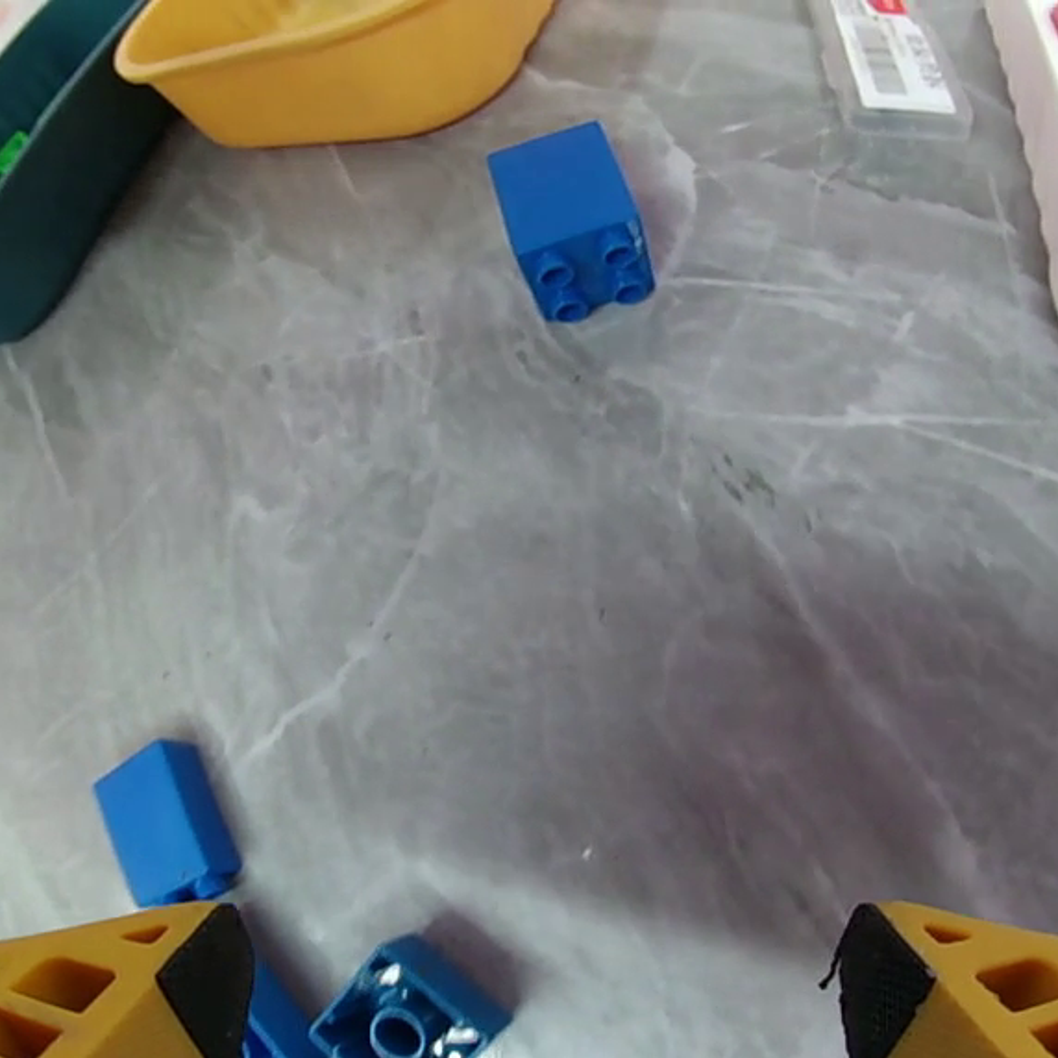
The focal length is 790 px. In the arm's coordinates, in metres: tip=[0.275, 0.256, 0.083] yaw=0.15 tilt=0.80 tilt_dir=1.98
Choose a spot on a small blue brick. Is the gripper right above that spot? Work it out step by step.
Small blue brick: at (165, 825)
Going straight down, the gripper lands at: (635, 886)
Error right in the picture ≈ -0.118 m
Error up in the picture ≈ 0.009 m
Picture right, in the arm's axes = (cos(yaw), sin(yaw)) = (cos(0.15), sin(0.15)) = (0.989, 0.149)
Picture up, in the arm's axes = (-sin(yaw), cos(yaw)) = (-0.149, 0.989)
Move = error right · picture right + error up · picture up = -0.118 · (0.989, 0.149) + 0.009 · (-0.149, 0.989) = (-0.118, -0.009) m
Goal = tip + move = (0.275, 0.256) + (-0.118, -0.009) = (0.157, 0.247) m
Length of the move = √((-0.118)² + (-0.009)²) = 0.118 m
Lined up (within 0.02 m)? 0.118 ≥ 0.02, so no
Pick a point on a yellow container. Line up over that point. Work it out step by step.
Yellow container: at (263, 73)
Going straight down, the gripper lands at: (635, 886)
Error right in the picture ≈ -0.094 m
Error up in the picture ≈ 0.226 m
Picture right, in the arm's axes = (cos(yaw), sin(yaw)) = (cos(0.15), sin(0.15)) = (0.989, 0.149)
Picture up, in the arm's axes = (-sin(yaw), cos(yaw)) = (-0.149, 0.989)
Move = error right · picture right + error up · picture up = -0.094 · (0.989, 0.149) + 0.226 · (-0.149, 0.989) = (-0.127, 0.210) m
Goal = tip + move = (0.275, 0.256) + (-0.127, 0.210) = (0.148, 0.466) m
Length of the move = √((-0.127)² + 0.210²) = 0.245 m
Already lined up (within 0.02 m)? 0.245 ≥ 0.02, so no
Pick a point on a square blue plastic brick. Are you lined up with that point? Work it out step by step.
Square blue plastic brick: at (572, 217)
Going straight down, the gripper lands at: (635, 886)
Error right in the picture ≈ -0.004 m
Error up in the picture ≈ 0.150 m
Picture right, in the arm's axes = (cos(yaw), sin(yaw)) = (cos(0.15), sin(0.15)) = (0.989, 0.149)
Picture up, in the arm's axes = (-sin(yaw), cos(yaw)) = (-0.149, 0.989)
Move = error right · picture right + error up · picture up = -0.004 · (0.989, 0.149) + 0.150 · (-0.149, 0.989) = (-0.026, 0.148) m
Goal = tip + move = (0.275, 0.256) + (-0.026, 0.148) = (0.249, 0.404) m
Length of the move = √((-0.026)² + 0.148²) = 0.150 m
Lined up (within 0.02 m)? 0.150 ≥ 0.02, so no
